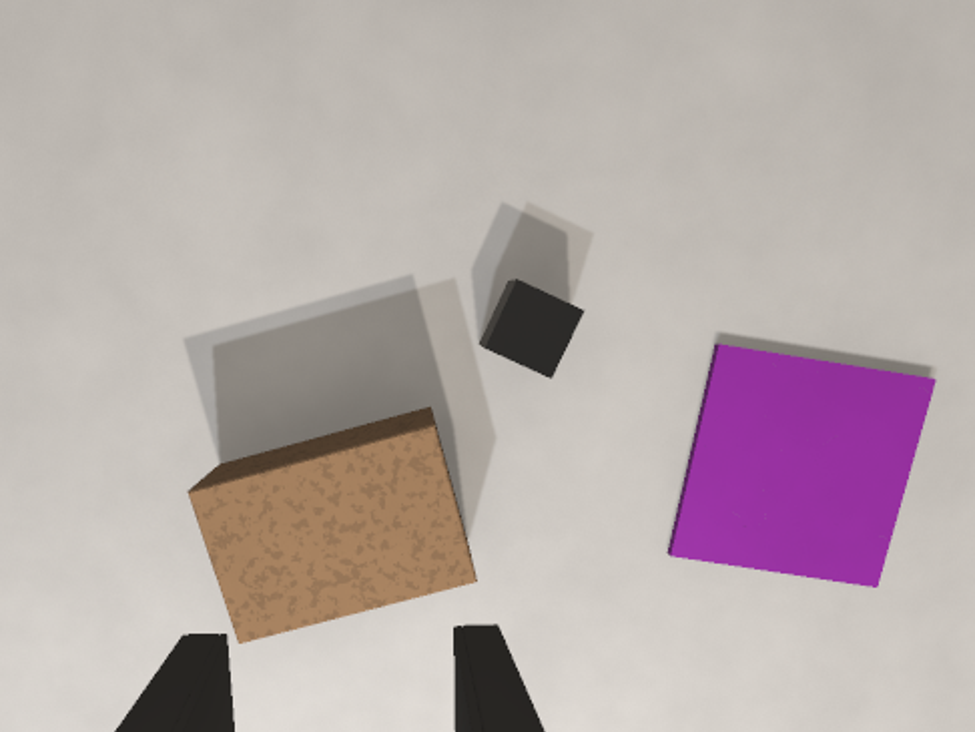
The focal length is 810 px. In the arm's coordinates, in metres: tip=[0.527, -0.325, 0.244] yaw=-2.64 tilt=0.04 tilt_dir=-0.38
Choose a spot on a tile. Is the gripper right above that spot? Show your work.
Tile: at (799, 466)
Where the gripper would land: (381, 465)
Gap right in the image ~ 0.190 m
Gap up in the image ~ -0.016 m
Image right, in the arm's axes = (cos(yaw), sin(yaw)) = (cos(-2.64), sin(-2.64)) = (-0.877, -0.481)
Image up, in the arm's axes = (-sin(yaw), cos(yaw)) = (0.481, -0.877)
Move = gap right * image right + gap up * image up = 0.190 * (-0.877, -0.481) + (-0.016) * (0.481, -0.877) = (-0.174, -0.077) m
Target = tip + move = (0.527, -0.325) + (-0.174, -0.077) = (0.353, -0.402) m
Length of the move = sqrt((-0.174)**2 + (-0.077)**2) = 0.190 m
Lined up (within 0.02 m)? 0.190 >= 0.02, so no
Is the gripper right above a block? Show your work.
Block: at (530, 327)
Where the gripper would land: (381, 465)
Gap right in the image ~ 0.062 m
Gap up in the image ~ 0.050 m
Image right, in the arm's axes = (cos(yaw), sin(yaw)) = (cos(-2.64), sin(-2.64)) = (-0.877, -0.481)
Image up, in the arm's axes = (-sin(yaw), cos(yaw)) = (0.481, -0.877)
Move = gap right * image right + gap up * image up = 0.062 * (-0.877, -0.481) + 0.050 * (0.481, -0.877) = (-0.030, -0.074) m
Target = tip + move = (0.527, -0.325) + (-0.030, -0.074) = (0.497, -0.399) m
Length of the move = sqrt((-0.030)**2 + (-0.074)**2) = 0.080 m
Lined up (within 0.02 m)? 0.080 >= 0.02, so no
